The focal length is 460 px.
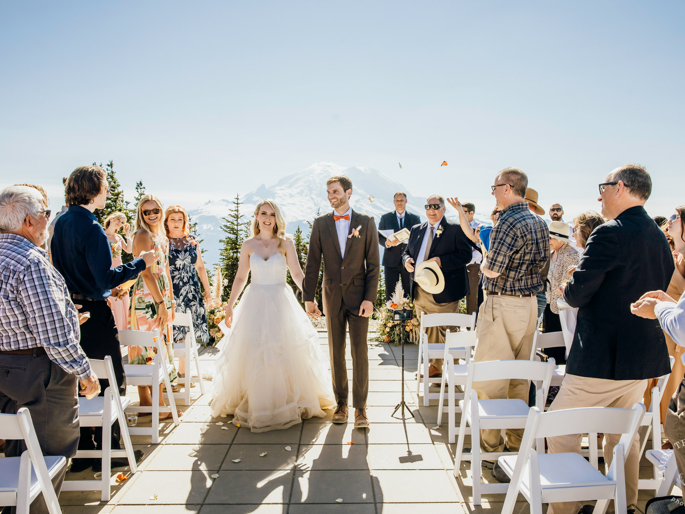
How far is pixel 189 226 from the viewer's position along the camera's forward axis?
600 cm

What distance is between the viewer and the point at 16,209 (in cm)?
246

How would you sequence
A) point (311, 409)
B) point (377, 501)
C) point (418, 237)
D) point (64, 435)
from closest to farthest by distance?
1. point (64, 435)
2. point (377, 501)
3. point (311, 409)
4. point (418, 237)

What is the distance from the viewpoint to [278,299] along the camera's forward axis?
4.65m

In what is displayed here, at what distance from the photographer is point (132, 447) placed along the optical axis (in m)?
3.84

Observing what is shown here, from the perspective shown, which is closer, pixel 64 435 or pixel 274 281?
pixel 64 435

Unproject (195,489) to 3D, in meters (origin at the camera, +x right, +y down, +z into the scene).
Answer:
(-1.04, 1.65, 3.26)

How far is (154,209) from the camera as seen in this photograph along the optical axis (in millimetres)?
4588

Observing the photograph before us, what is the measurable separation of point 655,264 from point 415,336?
5.53 metres

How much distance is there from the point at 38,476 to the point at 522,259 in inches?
134

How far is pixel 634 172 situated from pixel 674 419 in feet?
4.68

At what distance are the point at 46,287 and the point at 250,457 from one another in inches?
84.5

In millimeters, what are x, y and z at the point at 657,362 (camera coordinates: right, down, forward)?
(1881, 628, 2685)

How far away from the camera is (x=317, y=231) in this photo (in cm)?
457

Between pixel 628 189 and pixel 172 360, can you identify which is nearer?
pixel 628 189

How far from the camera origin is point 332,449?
3877mm

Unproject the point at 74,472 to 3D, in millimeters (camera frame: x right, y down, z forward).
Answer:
(-2046, 1648, 3522)

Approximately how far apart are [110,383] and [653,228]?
3.67 m

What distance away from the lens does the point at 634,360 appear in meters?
2.65

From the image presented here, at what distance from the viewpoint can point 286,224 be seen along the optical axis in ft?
16.3

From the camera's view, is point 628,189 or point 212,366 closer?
point 628,189

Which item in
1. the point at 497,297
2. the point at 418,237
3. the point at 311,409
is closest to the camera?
the point at 497,297

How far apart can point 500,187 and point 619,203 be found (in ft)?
3.68
